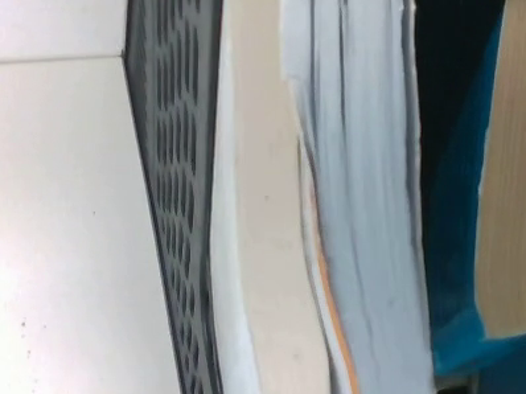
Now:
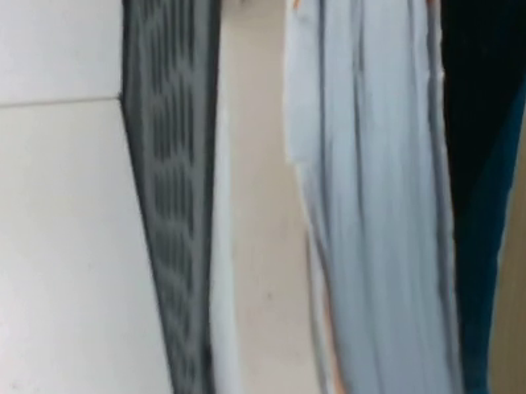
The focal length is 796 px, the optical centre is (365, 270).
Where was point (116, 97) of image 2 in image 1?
[119, 54]
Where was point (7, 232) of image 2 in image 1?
[16, 180]
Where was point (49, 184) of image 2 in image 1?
[56, 136]
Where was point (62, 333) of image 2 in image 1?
[68, 276]
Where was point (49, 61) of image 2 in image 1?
[57, 18]
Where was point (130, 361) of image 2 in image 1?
[132, 303]
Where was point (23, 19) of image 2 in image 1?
out of view
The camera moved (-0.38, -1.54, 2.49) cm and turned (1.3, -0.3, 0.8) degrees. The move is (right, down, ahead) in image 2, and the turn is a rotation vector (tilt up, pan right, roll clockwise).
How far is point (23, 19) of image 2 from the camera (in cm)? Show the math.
Match in image 1: out of view, so can't triangulate
Depth ≈ 34.4 cm
